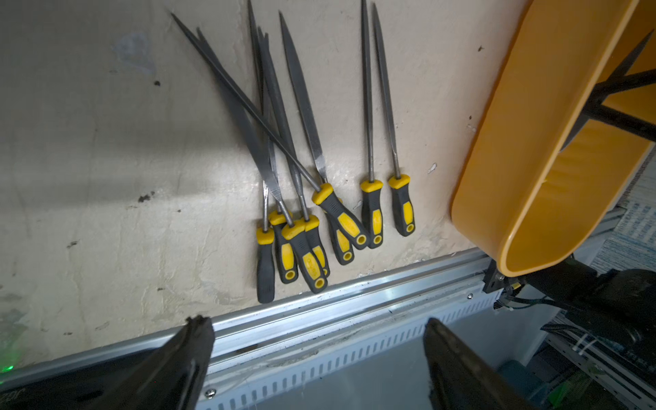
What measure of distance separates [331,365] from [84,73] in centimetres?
30.8

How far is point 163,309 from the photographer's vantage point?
0.542ft

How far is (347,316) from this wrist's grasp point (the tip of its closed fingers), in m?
0.176

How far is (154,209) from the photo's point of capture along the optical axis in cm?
13.7

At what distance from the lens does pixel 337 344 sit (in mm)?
254

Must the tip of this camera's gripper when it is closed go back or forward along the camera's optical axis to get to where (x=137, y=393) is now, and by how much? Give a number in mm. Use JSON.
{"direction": "back", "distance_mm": 36}

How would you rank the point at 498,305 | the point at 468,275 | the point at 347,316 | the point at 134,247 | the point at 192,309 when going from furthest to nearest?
the point at 498,305 → the point at 468,275 → the point at 347,316 → the point at 192,309 → the point at 134,247

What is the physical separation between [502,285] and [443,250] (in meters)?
0.156

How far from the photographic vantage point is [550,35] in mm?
158

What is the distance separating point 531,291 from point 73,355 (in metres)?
0.547

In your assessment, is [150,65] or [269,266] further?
[269,266]

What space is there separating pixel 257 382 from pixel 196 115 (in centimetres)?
23.8

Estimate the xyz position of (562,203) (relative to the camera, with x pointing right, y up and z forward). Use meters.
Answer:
(0.273, -0.004, 0.256)

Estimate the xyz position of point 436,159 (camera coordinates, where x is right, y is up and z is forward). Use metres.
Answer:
(0.107, 0.034, 0.207)

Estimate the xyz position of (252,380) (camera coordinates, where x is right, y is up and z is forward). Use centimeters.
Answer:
(-6.5, -16.6, 22.5)

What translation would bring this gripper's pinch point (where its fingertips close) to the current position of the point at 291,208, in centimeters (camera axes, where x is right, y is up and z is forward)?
(-2.1, 4.4, 7.7)

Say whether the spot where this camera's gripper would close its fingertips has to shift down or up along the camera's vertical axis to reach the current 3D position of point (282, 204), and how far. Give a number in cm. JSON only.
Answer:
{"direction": "up", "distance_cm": 4.7}

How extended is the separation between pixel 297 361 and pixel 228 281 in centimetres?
12.5

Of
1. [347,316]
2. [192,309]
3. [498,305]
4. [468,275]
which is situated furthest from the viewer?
[498,305]

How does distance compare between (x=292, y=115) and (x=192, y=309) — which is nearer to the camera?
(x=292, y=115)

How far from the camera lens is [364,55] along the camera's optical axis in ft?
0.482

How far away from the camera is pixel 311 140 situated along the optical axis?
15.4 cm

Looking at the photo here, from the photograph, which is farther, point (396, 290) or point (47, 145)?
point (396, 290)

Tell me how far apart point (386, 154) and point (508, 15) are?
0.443 ft

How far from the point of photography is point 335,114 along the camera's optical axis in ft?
0.512

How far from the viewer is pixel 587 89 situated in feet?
0.451

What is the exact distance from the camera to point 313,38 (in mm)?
134
